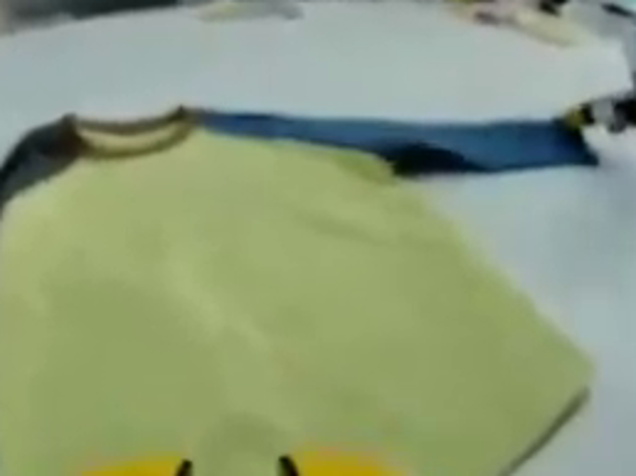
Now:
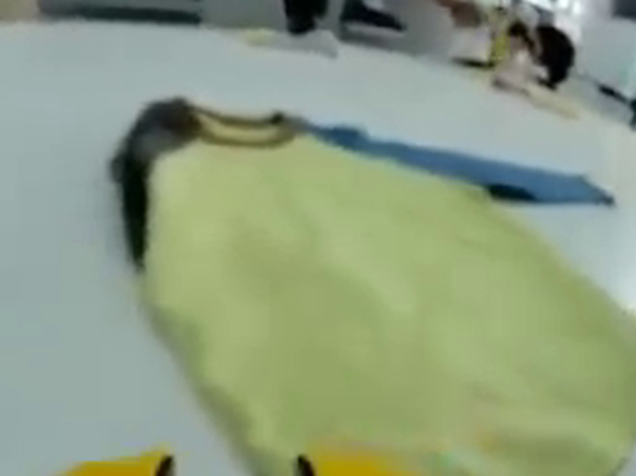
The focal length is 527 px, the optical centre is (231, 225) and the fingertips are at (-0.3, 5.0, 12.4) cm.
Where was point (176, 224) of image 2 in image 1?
[25, 266]
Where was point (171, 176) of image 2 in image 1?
[25, 214]
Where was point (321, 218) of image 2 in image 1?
[206, 227]
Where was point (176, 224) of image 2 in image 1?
[25, 266]
